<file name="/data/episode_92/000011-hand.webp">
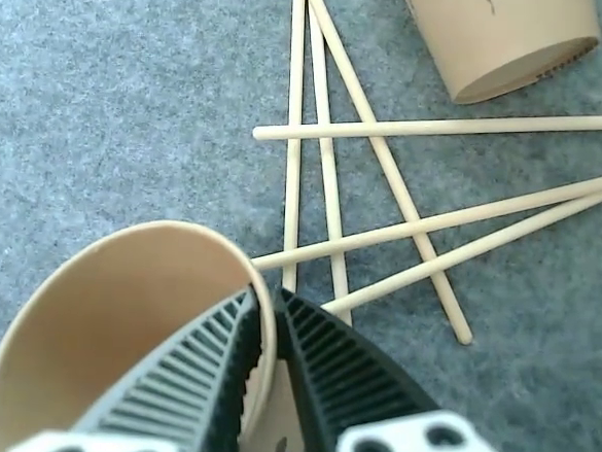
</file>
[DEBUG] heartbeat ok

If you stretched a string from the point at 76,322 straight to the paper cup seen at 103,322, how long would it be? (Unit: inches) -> 0.3
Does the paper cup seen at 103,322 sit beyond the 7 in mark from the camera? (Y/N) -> N.
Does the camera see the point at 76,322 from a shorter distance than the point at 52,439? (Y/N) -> N.
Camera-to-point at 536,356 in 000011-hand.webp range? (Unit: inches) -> 6.3
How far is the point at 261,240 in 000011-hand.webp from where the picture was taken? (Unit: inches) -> 6.6
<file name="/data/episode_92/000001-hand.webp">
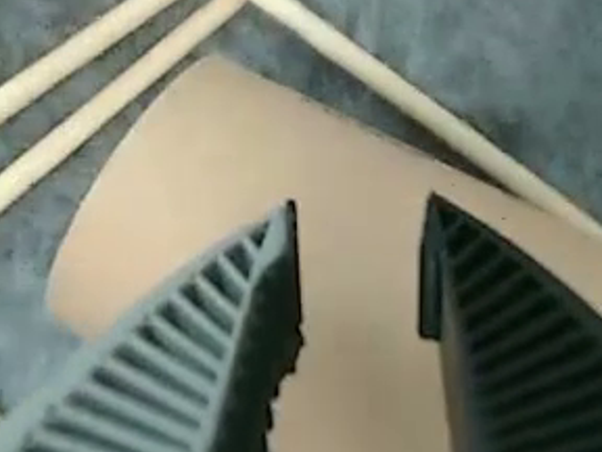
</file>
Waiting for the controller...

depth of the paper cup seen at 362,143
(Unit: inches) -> 6.5
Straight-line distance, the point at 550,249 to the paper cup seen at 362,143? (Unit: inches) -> 1.5
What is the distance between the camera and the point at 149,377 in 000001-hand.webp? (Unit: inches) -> 4.0
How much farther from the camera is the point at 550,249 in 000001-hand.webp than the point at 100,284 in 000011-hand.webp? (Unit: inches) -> 1.0
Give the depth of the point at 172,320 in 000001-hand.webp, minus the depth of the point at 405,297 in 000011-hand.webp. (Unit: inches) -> -1.9
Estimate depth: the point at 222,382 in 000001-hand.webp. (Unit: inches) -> 4.0
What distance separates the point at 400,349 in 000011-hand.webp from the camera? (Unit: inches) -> 6.3
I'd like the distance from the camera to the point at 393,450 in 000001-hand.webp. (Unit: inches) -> 6.2
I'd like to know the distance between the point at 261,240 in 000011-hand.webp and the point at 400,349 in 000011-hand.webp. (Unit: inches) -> 2.4
